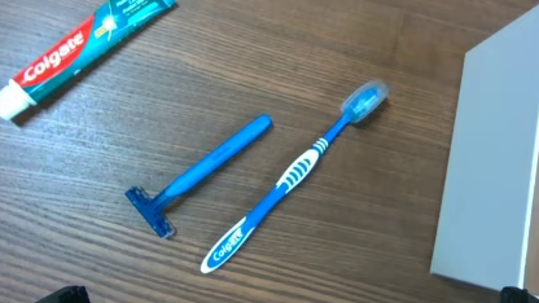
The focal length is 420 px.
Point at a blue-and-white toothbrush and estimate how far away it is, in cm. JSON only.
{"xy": [367, 97], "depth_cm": 31.1}
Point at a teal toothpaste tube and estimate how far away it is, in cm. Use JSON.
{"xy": [143, 0], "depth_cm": 30.5}
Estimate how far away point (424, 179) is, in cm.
33.2
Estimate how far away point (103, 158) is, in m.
0.29
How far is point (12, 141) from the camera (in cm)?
28.6
